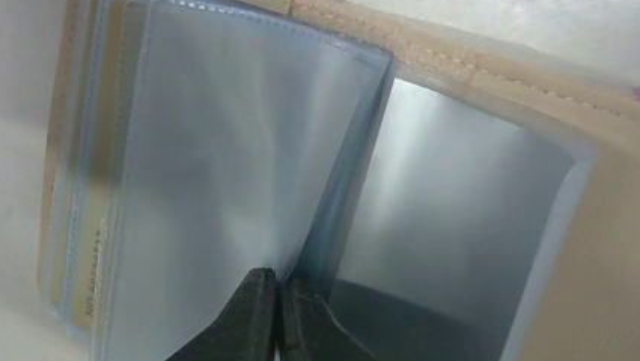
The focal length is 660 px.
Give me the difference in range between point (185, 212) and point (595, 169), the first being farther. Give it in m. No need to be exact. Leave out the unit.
0.04
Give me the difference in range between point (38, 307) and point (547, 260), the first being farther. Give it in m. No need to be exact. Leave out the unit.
0.07
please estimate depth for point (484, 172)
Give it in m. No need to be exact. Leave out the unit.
0.13
